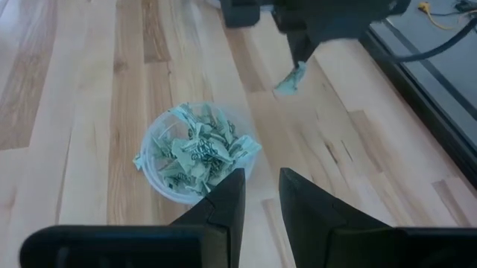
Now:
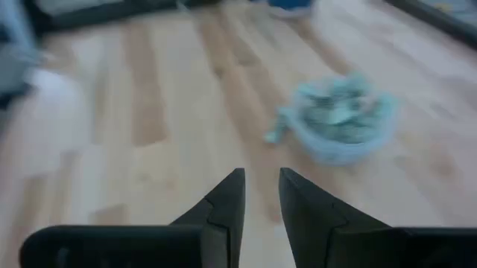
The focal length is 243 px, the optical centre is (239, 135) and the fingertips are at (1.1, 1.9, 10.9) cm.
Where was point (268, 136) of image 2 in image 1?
[138, 159]
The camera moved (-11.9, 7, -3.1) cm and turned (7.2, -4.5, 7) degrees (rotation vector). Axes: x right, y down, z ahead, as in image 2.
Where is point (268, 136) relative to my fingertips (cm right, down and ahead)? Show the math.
Match in image 1: (138, 159)
Lens distortion: small
Without the rotation = (138, 159) rotated by (-7.2, 4.5, -7) degrees = (163, 200)
Parallax in x = 163 − 268 = -105 px
Pixels from centre = 163 − 239 = -76 px
Depth = (focal length × move right − pixels from centre × move ahead) / parallax = (243 × (-11.9) − (-76) × (-3.1)) / (-105) = (-2891.7 − 235.6) / (-105) = -3127.3 / (-105) = 29.8 cm
Right of the camera = (x − centre x) × depth / focal length = (268 − 239) × 29.8 / 243 = 3.6 cm
Down from the camera = (y − centre y) × depth / focal length = (136 − 135) × 29.8 / 243 = 0.1 cm
From the fingertips = (right, down, depth) − fingertips = (3.6, 0.1, 29.8) − (1.1, 1.9, 10.9) = (2.5, -1.8, 18.9) cm
Between the fingers? no
